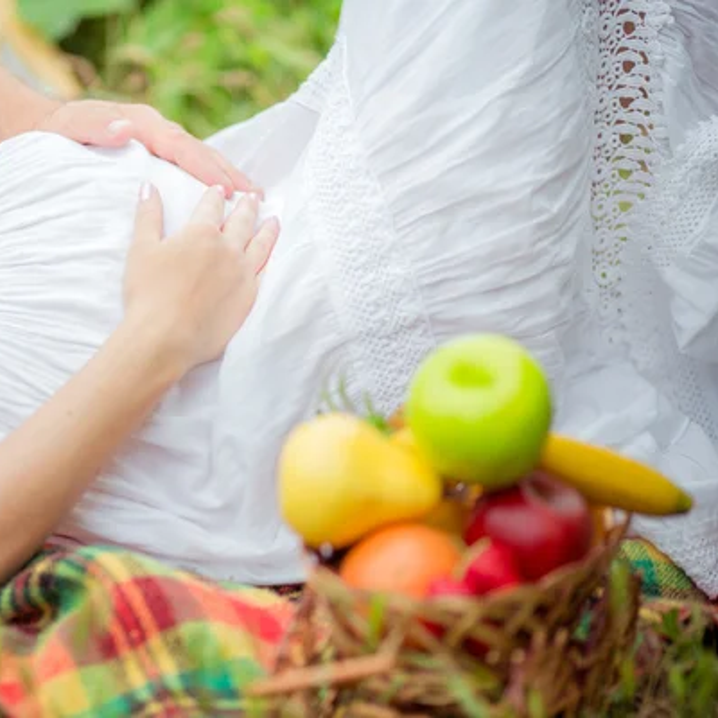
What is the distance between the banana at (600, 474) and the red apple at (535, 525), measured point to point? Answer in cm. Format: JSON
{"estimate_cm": 8.2}
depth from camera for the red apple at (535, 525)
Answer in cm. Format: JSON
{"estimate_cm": 93.4}
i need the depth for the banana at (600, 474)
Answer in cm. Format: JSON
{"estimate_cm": 99.7}
